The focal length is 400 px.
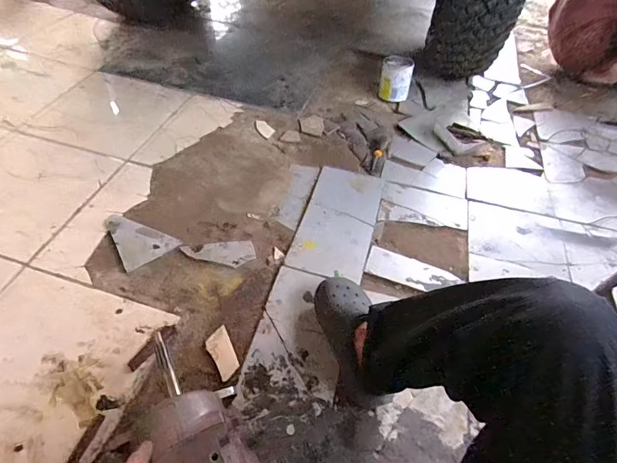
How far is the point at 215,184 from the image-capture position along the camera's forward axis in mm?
1144

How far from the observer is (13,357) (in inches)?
31.22

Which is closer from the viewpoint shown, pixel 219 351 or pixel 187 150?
pixel 219 351

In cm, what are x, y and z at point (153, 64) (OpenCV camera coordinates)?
(-59.9, -64.5, 155.2)

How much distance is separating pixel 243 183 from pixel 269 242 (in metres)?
0.235

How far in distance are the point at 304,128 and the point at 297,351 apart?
2.613 ft

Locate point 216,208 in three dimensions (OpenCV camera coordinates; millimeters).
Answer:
(-246, -61, 1079)

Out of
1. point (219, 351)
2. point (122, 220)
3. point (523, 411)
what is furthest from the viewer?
point (122, 220)

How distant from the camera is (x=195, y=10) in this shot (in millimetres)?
1891

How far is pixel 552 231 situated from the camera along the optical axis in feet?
3.578

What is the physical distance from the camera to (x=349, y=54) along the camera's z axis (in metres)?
1.680

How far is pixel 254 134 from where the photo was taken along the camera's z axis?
1.301m

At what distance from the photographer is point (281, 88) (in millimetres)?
1492

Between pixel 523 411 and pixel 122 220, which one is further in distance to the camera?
pixel 122 220

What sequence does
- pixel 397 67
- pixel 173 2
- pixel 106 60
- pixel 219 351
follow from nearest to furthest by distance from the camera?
pixel 219 351 < pixel 397 67 < pixel 106 60 < pixel 173 2

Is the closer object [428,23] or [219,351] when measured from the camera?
[219,351]

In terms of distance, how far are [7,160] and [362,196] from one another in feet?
3.385

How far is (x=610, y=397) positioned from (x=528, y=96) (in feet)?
5.280

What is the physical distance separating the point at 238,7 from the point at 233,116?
950mm

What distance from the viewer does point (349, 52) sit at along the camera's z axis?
168.2cm

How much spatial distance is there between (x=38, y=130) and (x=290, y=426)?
1.175m

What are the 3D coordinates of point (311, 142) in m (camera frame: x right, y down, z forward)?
(0.010, -0.289, 1.299)

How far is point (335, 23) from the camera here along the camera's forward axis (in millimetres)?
1858
